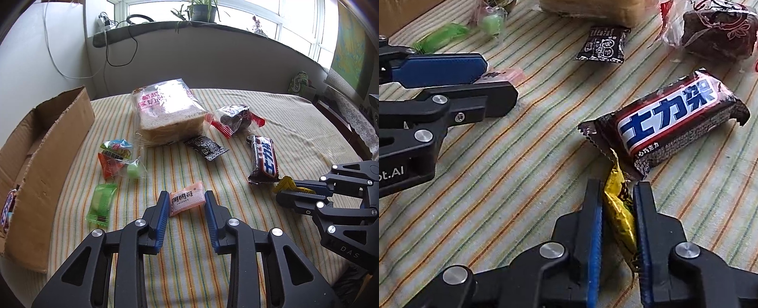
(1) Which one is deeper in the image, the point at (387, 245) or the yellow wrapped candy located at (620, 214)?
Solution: The point at (387, 245)
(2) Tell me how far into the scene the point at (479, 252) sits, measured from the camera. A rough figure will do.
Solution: 0.13 meters
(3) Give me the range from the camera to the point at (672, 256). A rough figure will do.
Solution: 0.07 meters
